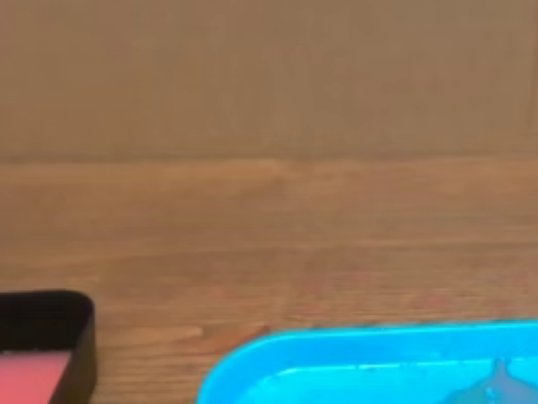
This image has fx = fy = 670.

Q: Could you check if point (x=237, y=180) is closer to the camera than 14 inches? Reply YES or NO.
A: NO.
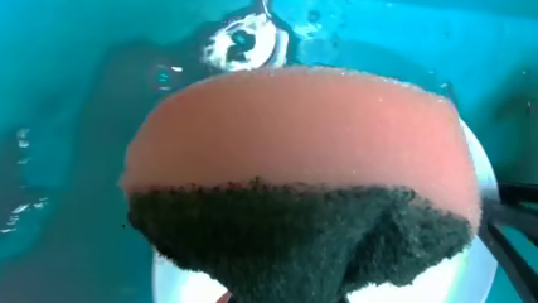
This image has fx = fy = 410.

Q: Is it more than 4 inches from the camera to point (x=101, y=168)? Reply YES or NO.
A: YES.
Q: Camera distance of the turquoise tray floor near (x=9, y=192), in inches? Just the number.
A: 7.5
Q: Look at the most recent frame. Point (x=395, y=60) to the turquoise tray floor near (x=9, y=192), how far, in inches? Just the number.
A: 7.8
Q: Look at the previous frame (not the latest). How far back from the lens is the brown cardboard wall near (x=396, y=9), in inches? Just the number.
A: 22.0
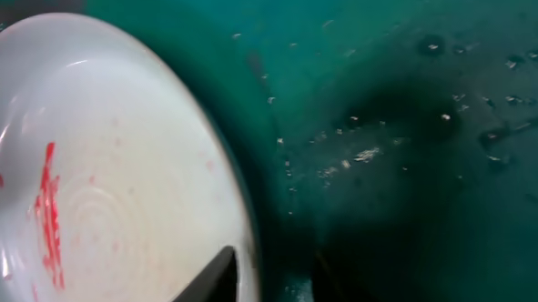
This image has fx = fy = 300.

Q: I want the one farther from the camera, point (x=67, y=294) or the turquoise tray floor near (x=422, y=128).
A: point (x=67, y=294)
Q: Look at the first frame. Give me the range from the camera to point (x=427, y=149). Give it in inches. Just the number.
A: 23.9
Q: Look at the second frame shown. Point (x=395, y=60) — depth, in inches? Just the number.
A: 8.4
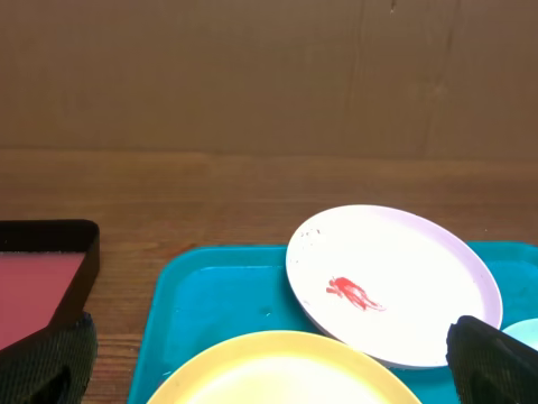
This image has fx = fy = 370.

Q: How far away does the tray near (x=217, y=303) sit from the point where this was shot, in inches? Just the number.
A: 12.4
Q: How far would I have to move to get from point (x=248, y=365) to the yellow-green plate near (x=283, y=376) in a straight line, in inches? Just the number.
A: 1.0
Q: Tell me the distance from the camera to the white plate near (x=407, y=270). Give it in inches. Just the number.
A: 13.8
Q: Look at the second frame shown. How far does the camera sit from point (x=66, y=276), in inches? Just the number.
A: 8.0
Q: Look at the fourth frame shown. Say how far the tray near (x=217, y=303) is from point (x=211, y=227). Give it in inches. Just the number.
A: 4.7
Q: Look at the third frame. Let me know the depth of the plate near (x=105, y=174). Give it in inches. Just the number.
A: 4.8
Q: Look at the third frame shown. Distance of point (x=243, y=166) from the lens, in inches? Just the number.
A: 4.1
